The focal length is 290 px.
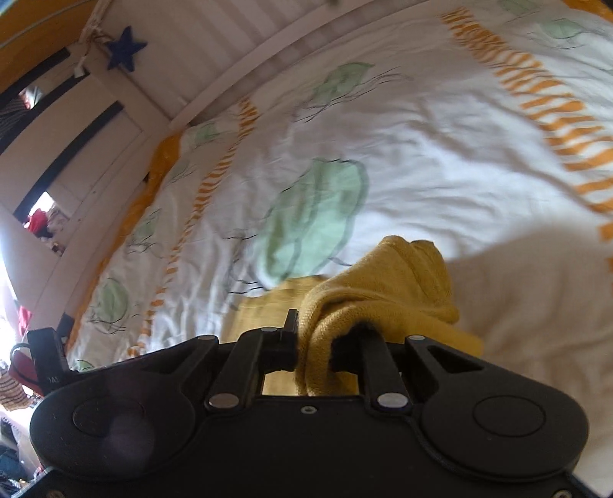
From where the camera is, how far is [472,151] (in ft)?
0.944

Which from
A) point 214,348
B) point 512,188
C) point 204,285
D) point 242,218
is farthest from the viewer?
point 242,218

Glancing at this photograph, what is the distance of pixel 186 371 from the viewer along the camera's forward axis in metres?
0.068

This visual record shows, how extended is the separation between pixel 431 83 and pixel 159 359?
0.572 meters

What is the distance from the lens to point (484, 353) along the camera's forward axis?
0.573 feet

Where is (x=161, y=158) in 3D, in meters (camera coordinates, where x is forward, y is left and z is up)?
(1.081, 0.650, 0.407)

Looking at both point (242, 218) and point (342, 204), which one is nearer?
point (342, 204)

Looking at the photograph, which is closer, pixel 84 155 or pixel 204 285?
pixel 204 285

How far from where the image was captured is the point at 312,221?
1.358ft

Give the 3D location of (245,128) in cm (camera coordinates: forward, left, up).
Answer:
(98.4, 24.4, 46.2)

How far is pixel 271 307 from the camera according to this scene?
1.147 ft

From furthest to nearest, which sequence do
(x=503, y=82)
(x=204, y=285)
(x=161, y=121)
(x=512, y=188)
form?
(x=161, y=121) → (x=204, y=285) → (x=503, y=82) → (x=512, y=188)

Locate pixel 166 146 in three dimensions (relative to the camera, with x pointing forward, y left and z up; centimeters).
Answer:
(110.3, 64.2, 46.9)

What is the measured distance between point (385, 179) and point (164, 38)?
1175 mm

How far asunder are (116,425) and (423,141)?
0.409 m

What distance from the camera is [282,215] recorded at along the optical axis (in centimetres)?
48.2

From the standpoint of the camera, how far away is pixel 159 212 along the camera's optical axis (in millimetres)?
787

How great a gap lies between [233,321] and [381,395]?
363mm

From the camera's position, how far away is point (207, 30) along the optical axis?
81.3cm

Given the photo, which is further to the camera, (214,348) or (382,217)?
(382,217)

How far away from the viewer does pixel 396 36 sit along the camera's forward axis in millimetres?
645

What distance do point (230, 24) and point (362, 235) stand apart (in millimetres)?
1016

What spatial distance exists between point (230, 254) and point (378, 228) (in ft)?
0.965
